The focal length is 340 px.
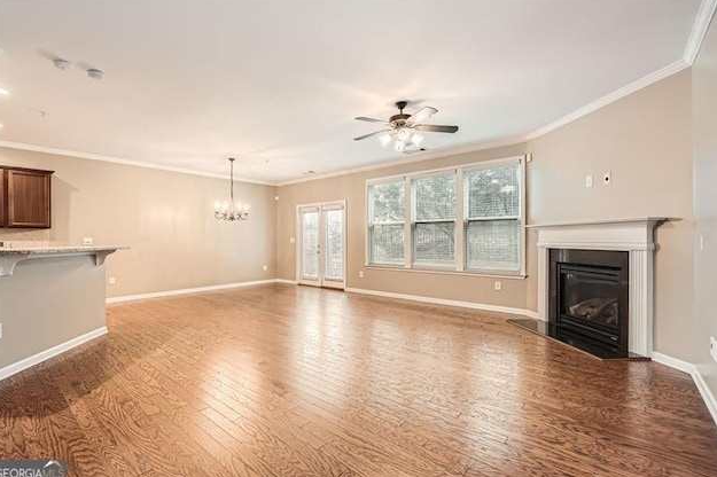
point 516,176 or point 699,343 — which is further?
point 516,176

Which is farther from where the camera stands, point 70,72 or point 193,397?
point 70,72

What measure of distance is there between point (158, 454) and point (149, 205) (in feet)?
20.1

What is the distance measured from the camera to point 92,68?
9.98 ft

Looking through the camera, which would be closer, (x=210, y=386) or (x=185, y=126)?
(x=210, y=386)

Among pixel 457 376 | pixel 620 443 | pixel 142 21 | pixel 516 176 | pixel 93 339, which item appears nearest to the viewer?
pixel 620 443

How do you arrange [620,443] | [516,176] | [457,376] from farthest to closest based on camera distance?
1. [516,176]
2. [457,376]
3. [620,443]

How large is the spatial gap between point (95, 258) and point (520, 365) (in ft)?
16.2

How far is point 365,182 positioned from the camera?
287 inches

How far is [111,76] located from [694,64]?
5.18 m

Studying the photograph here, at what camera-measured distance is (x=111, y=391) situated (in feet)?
8.77

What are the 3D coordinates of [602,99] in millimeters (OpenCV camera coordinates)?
(2736, -1558, 3753)

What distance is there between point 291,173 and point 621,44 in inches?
255

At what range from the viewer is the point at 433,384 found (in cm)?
278

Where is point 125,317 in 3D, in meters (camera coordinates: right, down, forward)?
(-3.57, 1.21, 5.20)

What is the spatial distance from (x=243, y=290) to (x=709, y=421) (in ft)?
24.5

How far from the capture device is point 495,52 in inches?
110

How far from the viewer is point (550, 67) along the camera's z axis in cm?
307

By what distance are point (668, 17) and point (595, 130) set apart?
166 centimetres

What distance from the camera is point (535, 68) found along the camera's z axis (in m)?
3.09

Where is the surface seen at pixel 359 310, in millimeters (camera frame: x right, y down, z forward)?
(22, 1215, 5699)

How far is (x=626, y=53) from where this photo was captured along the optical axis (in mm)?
2859

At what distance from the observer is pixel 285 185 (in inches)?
359
